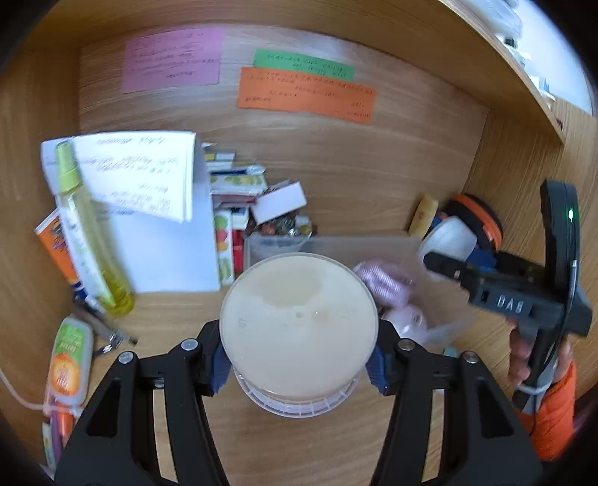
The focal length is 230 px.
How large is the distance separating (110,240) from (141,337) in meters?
0.121

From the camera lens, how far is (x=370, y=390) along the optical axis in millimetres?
207

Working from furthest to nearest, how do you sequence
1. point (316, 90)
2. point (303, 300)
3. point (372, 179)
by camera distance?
point (372, 179), point (316, 90), point (303, 300)

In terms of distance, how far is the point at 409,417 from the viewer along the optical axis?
0.042 meters

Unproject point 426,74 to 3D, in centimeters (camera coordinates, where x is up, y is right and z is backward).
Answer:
(29.5, 22.6, -27.9)

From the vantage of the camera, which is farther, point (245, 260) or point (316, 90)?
point (316, 90)

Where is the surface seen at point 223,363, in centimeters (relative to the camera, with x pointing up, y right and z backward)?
(-4.9, -3.1, -8.0)

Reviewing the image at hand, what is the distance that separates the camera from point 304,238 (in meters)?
0.287

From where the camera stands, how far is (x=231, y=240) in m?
0.268

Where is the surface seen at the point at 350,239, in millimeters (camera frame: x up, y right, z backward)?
(3, 67, -297)

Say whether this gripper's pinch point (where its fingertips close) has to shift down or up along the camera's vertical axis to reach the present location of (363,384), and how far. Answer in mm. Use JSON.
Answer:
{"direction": "down", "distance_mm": 123}

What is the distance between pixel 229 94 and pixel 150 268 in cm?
25.1

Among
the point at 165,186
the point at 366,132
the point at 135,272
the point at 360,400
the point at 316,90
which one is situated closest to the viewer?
the point at 165,186

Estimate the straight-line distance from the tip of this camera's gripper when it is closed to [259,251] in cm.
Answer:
17.5

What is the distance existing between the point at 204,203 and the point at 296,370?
187 millimetres

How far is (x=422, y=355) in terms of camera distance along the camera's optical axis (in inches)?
2.61

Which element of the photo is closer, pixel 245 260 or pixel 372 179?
pixel 245 260

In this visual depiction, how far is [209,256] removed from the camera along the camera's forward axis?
258 mm

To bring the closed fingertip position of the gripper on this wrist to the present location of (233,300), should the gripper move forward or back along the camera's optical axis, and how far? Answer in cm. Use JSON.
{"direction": "back", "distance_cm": 4.3}

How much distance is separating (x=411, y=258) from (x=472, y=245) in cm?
15.6

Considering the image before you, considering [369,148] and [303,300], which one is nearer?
[303,300]

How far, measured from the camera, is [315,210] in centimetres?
40.5

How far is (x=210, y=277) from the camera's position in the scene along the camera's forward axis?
27.7 cm

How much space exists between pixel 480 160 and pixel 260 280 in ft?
1.879

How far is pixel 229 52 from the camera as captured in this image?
0.215 metres

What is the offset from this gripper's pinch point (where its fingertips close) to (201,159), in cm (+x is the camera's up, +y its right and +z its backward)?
(10.3, -8.0, -3.8)

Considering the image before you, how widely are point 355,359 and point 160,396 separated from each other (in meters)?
0.217
